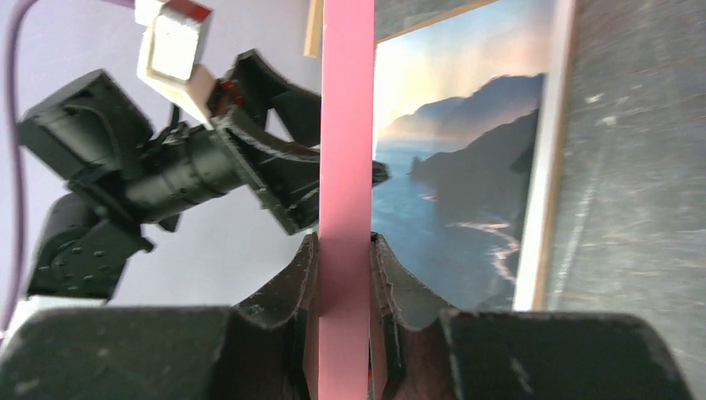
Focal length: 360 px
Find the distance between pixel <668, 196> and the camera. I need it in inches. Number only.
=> 10.9
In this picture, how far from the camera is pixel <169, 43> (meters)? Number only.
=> 0.214
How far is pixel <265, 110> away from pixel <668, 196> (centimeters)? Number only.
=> 32.9
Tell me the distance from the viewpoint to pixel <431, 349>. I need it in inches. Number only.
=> 1.6
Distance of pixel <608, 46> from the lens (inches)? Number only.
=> 12.2
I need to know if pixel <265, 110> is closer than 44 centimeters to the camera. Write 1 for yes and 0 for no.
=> 1
